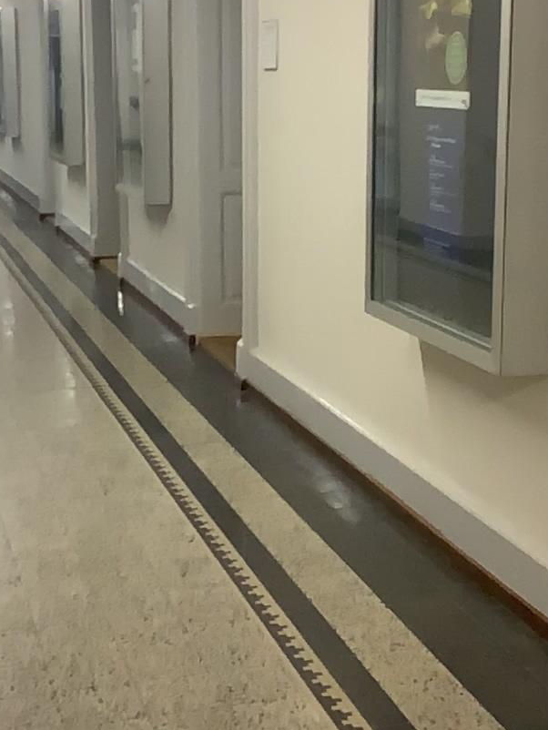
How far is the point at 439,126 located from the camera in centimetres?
436

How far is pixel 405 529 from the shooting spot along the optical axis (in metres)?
4.95

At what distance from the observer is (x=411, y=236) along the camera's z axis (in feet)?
15.0

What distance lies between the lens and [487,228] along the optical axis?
4077 mm

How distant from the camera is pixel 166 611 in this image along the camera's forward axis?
13.7 feet

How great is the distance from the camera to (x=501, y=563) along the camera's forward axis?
434 centimetres

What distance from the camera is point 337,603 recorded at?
4.16 meters

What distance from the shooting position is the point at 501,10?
154 inches
